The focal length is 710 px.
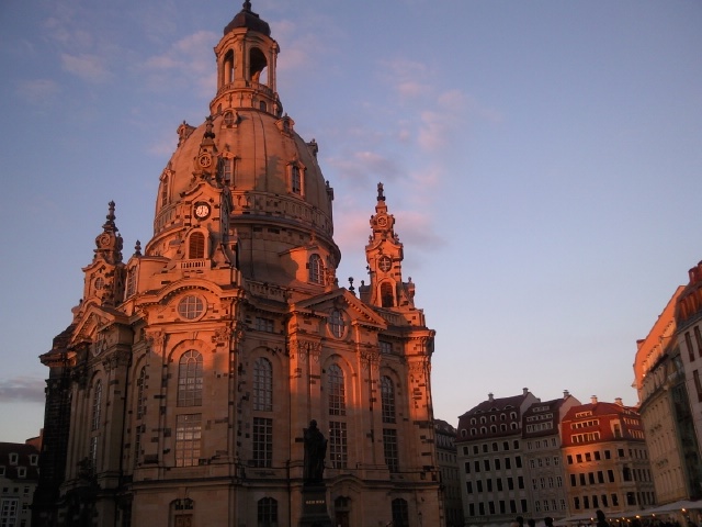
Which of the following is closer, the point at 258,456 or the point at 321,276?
the point at 258,456

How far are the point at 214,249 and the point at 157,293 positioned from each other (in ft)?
19.1

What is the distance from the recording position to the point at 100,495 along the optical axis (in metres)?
51.7

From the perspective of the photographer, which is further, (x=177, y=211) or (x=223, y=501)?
(x=177, y=211)

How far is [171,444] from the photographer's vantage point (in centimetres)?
4844

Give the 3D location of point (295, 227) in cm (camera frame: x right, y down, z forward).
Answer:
(-505, -325, 6444)

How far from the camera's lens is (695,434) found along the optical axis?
46.7 metres

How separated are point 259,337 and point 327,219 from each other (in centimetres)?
2045

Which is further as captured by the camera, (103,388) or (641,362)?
(641,362)

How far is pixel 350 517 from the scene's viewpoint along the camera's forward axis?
53.0 metres

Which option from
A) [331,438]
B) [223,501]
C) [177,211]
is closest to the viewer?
[223,501]

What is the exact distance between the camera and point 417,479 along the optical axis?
5984cm

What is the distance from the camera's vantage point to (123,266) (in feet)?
225

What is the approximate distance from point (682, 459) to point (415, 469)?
2089 centimetres

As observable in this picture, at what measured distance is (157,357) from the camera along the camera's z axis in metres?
50.2

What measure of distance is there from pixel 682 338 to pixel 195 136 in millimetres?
47976

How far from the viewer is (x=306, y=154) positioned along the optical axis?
2844 inches

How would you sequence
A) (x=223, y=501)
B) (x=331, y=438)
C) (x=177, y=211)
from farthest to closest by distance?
(x=177, y=211)
(x=331, y=438)
(x=223, y=501)

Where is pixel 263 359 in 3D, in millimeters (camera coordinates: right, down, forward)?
(-6675, 7346, 54125)

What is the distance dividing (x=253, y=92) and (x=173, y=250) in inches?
970

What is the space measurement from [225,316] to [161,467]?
36.1 feet

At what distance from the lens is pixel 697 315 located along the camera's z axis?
43.2 m

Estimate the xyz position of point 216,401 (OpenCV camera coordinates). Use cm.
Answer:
(-932, 955, 4903)
